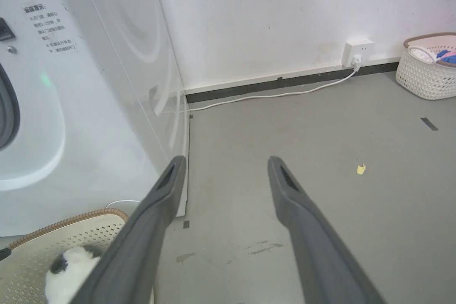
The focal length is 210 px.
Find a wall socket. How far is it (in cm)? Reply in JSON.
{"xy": [359, 47], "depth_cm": 75.7}
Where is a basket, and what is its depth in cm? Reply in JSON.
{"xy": [436, 79], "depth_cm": 66.0}
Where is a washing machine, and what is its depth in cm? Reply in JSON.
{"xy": [70, 120], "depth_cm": 28.6}
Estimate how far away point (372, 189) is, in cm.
53.8
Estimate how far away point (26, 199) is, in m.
0.414
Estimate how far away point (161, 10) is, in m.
0.625
